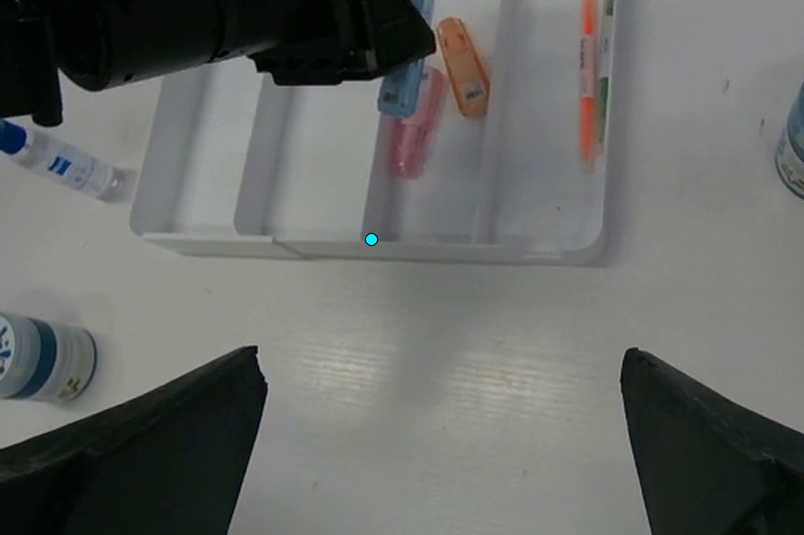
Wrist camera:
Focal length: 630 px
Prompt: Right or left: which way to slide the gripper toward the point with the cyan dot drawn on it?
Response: Pretty sure it's left.

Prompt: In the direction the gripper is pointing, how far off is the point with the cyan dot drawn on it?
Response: About 230 mm along the axis.

